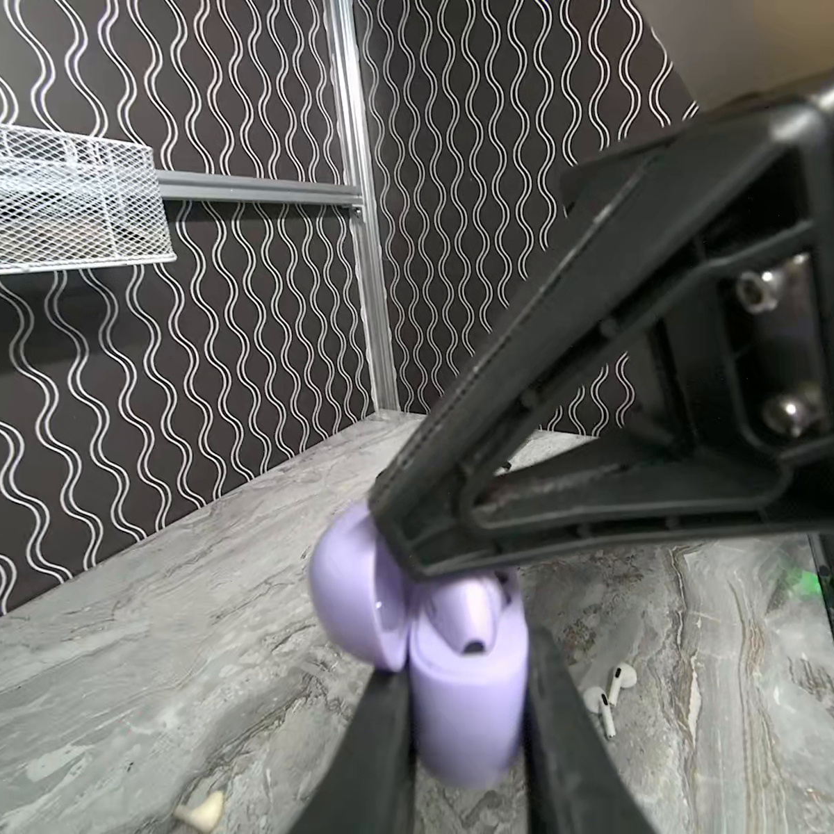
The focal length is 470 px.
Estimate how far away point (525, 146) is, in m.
0.74
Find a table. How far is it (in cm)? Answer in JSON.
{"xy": [109, 687], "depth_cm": 37.8}
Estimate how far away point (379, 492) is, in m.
0.08
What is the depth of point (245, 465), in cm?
74.9
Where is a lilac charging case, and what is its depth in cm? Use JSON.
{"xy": [469, 708], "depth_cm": 7.2}
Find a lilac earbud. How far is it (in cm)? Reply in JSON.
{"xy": [466, 612], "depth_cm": 7.8}
